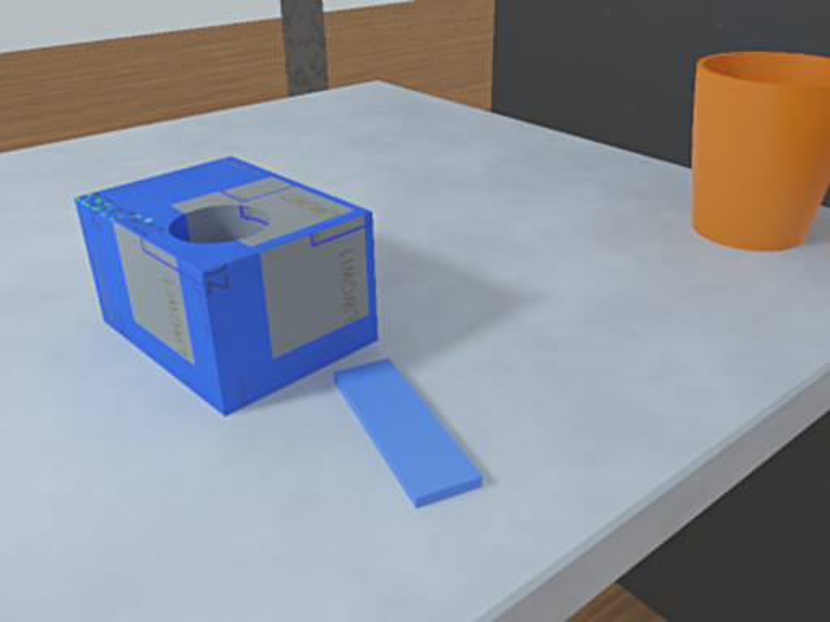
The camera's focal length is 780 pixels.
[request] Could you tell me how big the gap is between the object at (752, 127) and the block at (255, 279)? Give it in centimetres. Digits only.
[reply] 20
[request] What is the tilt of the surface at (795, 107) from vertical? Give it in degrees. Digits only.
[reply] 4
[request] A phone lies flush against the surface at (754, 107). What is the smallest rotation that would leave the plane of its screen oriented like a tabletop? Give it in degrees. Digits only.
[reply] 85
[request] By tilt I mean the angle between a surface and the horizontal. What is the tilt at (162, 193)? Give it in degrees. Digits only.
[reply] 0
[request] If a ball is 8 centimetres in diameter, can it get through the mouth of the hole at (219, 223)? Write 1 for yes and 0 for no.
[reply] 0
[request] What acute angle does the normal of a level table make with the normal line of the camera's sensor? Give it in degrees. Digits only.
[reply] 61
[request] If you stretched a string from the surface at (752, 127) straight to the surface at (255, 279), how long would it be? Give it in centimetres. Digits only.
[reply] 25
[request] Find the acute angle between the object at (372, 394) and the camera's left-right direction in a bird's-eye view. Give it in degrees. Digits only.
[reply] 66
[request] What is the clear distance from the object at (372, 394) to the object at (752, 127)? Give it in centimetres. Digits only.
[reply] 21
